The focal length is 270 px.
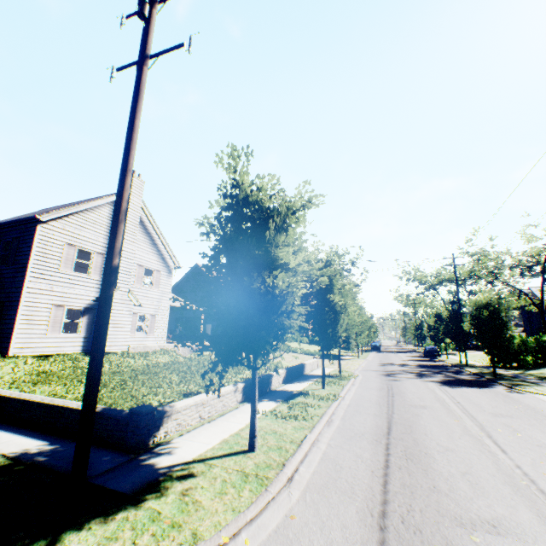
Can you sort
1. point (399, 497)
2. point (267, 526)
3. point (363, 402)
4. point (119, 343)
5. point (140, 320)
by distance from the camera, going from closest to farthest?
point (267, 526) → point (399, 497) → point (363, 402) → point (119, 343) → point (140, 320)

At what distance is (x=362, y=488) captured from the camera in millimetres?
5148

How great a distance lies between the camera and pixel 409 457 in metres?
6.50

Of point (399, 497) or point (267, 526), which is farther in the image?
point (399, 497)

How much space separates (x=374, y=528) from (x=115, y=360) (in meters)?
16.9

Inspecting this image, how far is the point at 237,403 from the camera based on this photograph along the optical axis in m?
10.6

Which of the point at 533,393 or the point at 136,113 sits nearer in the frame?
the point at 136,113

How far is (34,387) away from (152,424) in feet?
27.4

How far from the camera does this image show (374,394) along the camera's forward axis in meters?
13.6

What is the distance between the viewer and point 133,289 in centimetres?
1959

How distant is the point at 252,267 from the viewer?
20.1ft

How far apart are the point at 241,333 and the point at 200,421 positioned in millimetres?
4326

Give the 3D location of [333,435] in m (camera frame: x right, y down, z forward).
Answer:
(1.73, 4.68, 7.86)

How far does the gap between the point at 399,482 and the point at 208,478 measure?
3733 mm

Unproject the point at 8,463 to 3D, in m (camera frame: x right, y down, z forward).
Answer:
(-5.36, 3.86, 5.53)

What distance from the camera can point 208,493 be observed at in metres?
4.67

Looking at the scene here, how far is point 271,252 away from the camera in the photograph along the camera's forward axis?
6539mm

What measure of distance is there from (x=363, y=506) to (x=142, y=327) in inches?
770

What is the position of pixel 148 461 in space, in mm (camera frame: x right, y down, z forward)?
(-2649, 3986, 5785)

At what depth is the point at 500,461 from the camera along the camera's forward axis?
640 centimetres

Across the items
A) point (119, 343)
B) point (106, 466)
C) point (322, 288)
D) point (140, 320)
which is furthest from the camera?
point (140, 320)

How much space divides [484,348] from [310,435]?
19909 millimetres

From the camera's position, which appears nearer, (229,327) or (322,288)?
(229,327)
